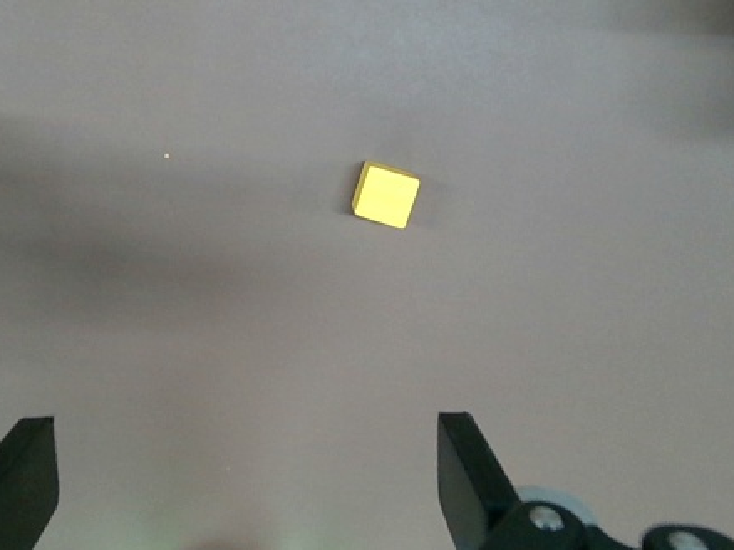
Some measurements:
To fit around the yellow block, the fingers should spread 2.2 inches.
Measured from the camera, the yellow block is 23.9 inches away.
